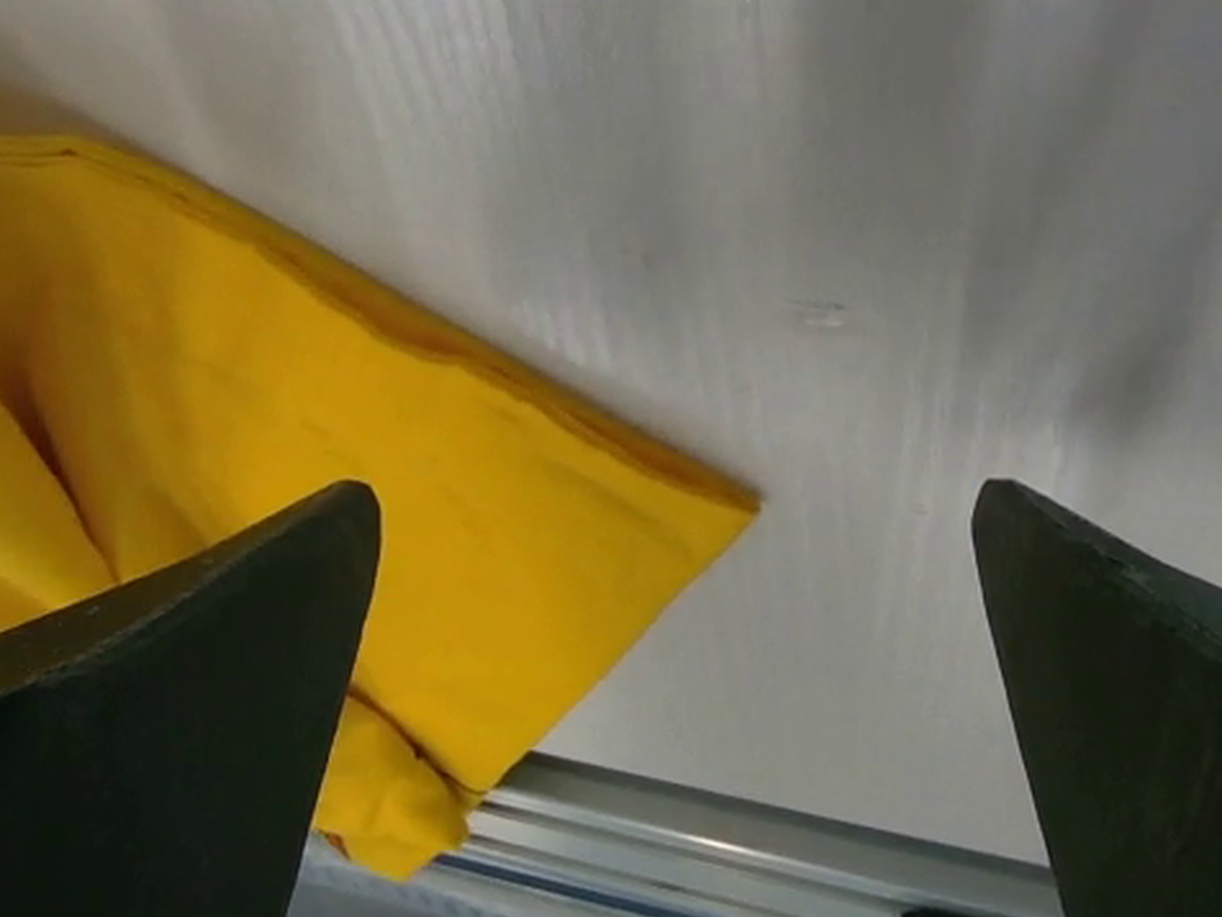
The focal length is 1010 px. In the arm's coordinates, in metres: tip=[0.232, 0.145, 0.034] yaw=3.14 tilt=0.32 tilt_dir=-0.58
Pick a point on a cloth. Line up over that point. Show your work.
Cloth: pixel (124, 366)
Going straight down, the gripper lands at: (719, 378)
Error right in the picture ≈ -0.127 m
Error up in the picture ≈ -0.025 m
Picture right, in the arm's axes = (cos(yaw), sin(yaw)) = (cos(3.14), sin(3.14)) = (-1.000, 0.002)
Picture up, in the arm's axes = (-sin(yaw), cos(yaw)) = (-0.002, -1.000)
Move = error right × picture right + error up × picture up = -0.127 × (-1.000, 0.002) + (-0.025) × (-0.002, -1.000) = (0.127, 0.025) m
Goal = tip + move = (0.232, 0.145) + (0.127, 0.025) = (0.359, 0.170) m
Length of the move = √(0.127² + 0.025²) = 0.129 m
Lined up already (within 0.02 m)? 0.129 ≥ 0.02, so no
